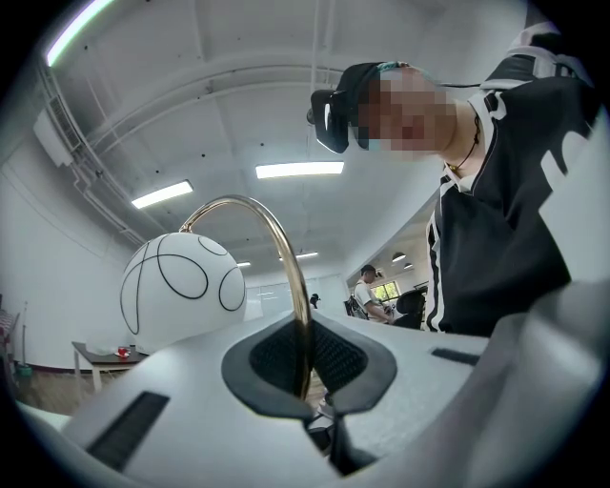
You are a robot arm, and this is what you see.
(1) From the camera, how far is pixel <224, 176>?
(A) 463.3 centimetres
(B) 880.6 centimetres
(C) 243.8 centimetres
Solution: (C)
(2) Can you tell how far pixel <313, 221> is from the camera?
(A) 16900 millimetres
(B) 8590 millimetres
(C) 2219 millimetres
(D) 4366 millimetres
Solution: (D)
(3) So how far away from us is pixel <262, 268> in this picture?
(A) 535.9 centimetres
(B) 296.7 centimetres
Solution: (A)
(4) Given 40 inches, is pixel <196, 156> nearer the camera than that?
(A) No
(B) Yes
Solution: (A)
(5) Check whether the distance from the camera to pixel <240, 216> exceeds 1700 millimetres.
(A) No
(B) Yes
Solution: (B)
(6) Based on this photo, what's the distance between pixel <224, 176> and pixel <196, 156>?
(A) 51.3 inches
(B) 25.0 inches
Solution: (B)
